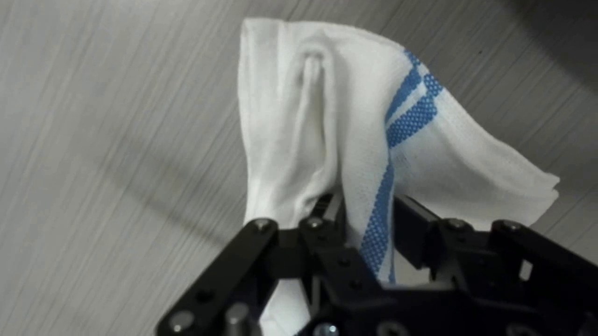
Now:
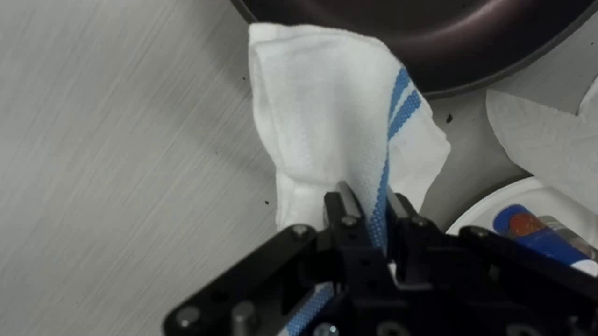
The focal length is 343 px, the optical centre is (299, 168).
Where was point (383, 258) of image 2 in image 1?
on the gripper
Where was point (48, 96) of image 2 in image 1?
[128, 140]
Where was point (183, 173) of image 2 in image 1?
hidden
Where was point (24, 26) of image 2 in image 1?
[94, 27]
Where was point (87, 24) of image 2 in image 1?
[190, 12]
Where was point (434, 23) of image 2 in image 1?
out of view
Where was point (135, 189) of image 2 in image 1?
hidden
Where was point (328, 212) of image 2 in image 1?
moved
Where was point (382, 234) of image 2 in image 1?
on the gripper
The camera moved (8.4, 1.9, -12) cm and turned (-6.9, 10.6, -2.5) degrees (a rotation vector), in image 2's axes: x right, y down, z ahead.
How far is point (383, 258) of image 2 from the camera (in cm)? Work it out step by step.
In image 1: it moves with the camera, so can't triangulate
Depth by eye ≈ 10.0 cm
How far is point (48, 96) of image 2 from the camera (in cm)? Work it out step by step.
In image 1: (128, 140)
Lens distortion: small
Without the rotation = (128, 140) rotated by (6.9, -10.6, 2.5) degrees = (38, 81)
Parallax in y = 81 - 96 = -15 px
Pixels from centre = 81 - 168 = -87 px
Depth = (focal length * move down - pixels from centre * move ahead) / parallax = (343 * 1.9 - (-87) * (-12)) / (-15) = (651.7 - 1044) / (-15) = -392.3 / (-15) = 26.2 cm
